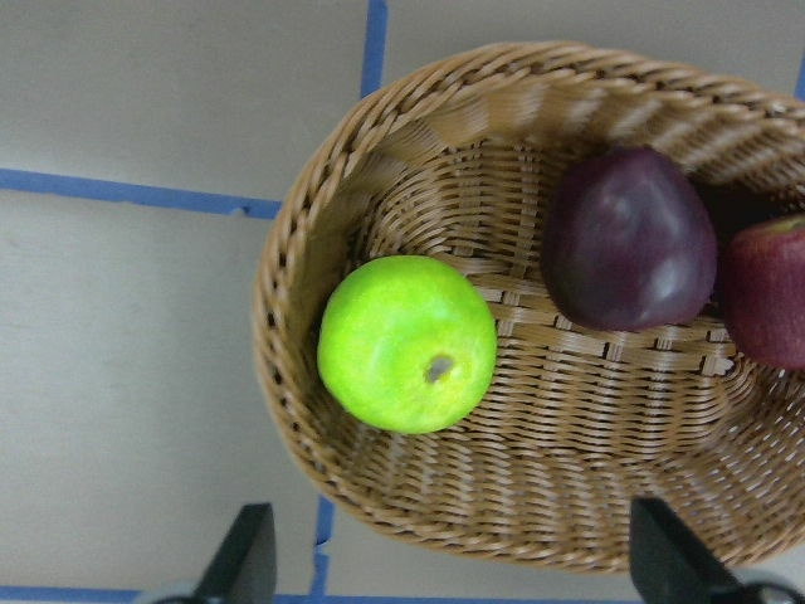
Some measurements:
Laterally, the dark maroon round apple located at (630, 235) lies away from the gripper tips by 83mm to the right.
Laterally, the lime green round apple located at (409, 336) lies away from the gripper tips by 10mm to the left.
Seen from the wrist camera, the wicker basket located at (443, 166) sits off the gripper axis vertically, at 110mm up.
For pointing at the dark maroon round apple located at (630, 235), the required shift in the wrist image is up.
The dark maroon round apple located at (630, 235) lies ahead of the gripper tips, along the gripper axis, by 96mm.
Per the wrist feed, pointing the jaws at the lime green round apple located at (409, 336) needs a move up.
